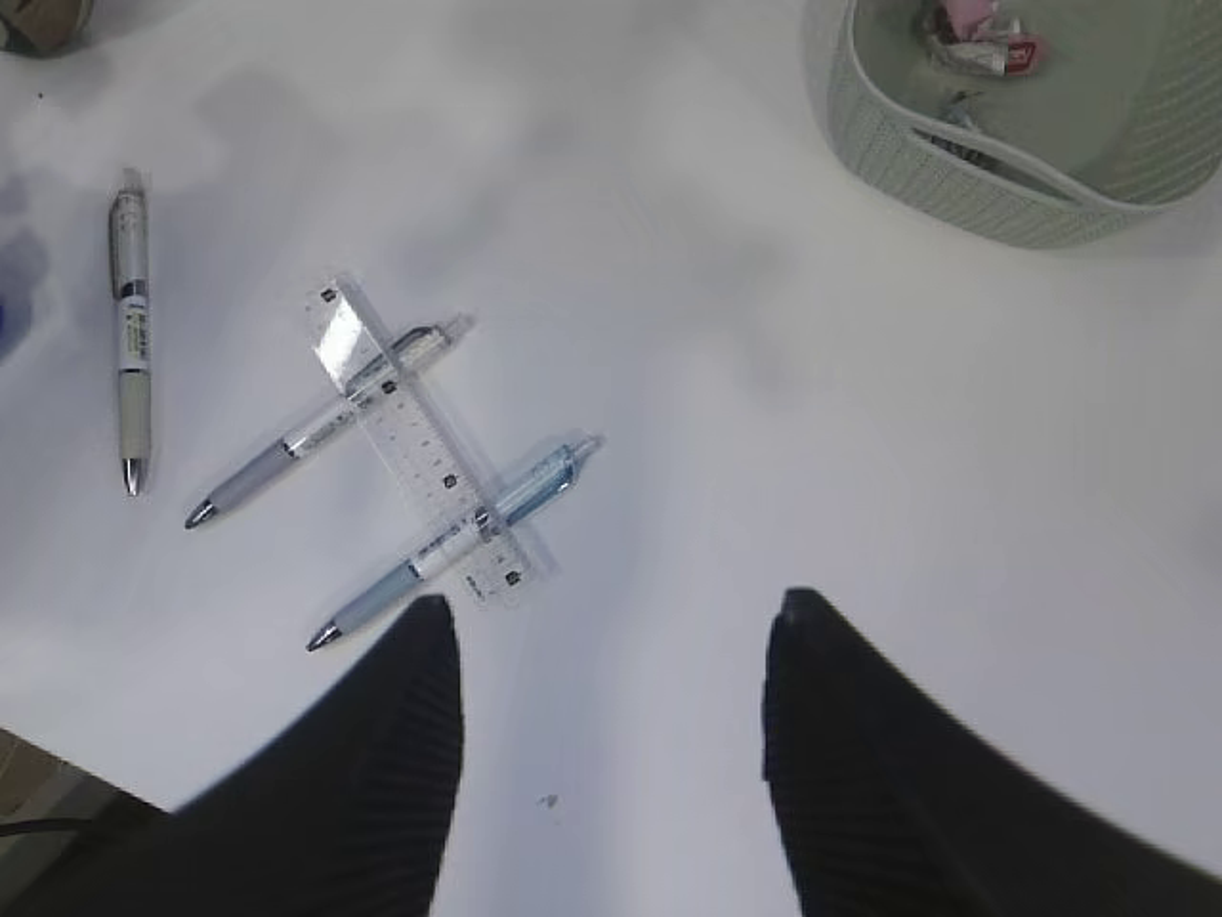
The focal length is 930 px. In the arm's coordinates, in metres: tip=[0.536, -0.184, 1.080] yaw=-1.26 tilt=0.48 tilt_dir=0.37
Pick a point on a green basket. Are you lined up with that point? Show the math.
Green basket: at (896, 163)
Where the gripper would land: (614, 513)
Gap right in the picture ≈ 0.118 m
Gap up in the picture ≈ 0.144 m
Picture right, in the arm's axes = (cos(yaw), sin(yaw)) = (cos(-1.26), sin(-1.26)) = (0.306, -0.952)
Picture up, in the arm's axes = (-sin(yaw), cos(yaw)) = (0.952, 0.306)
Move = gap right × picture right + gap up × picture up = 0.118 × (0.306, -0.952) + 0.144 × (0.952, 0.306) = (0.173, -0.068) m
New position = tip + move = (0.536, -0.184) + (0.173, -0.068) = (0.709, -0.252) m
Distance to move = √(0.173² + (-0.068)²) = 0.186 m
Lined up (within 0.02 m)? 0.186 ≥ 0.02, so no
